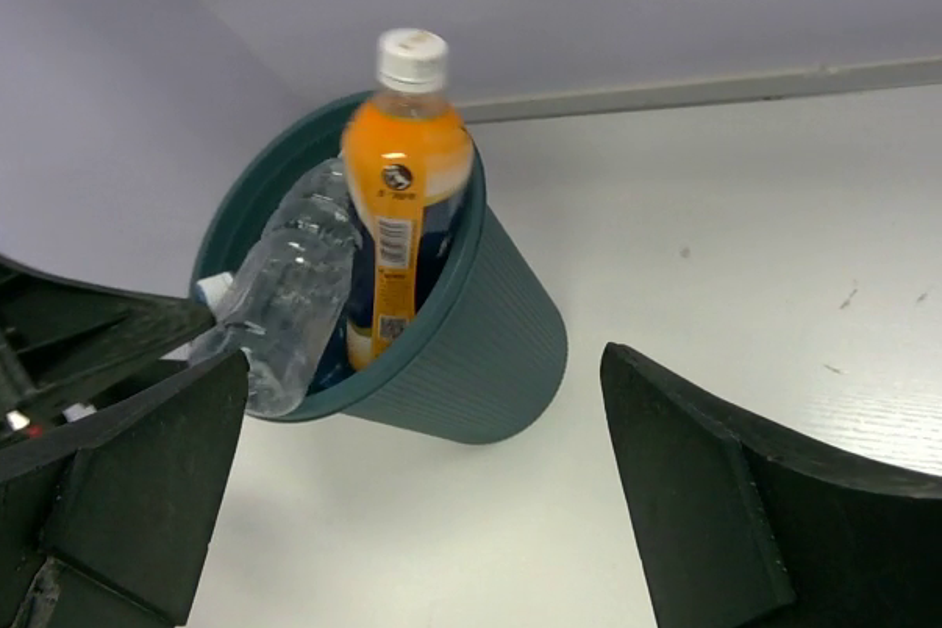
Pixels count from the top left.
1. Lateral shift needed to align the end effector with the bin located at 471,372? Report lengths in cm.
Right: 2.3 cm.
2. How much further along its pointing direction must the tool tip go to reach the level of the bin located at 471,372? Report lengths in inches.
5.2 in.
